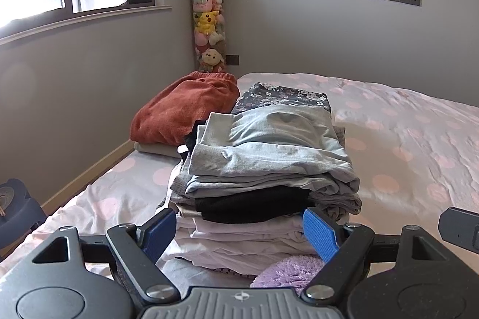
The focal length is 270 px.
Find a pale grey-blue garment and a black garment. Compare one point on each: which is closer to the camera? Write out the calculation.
Pale grey-blue garment: pixel (271, 145), depth ≈ 35.3 cm
Black garment: pixel (268, 203), depth ≈ 31.6 cm
Compare the depths: 31.6 < 35.3
Answer: black garment
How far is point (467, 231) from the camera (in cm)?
9.6
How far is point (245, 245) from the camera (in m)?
0.349
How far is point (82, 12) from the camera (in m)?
1.191
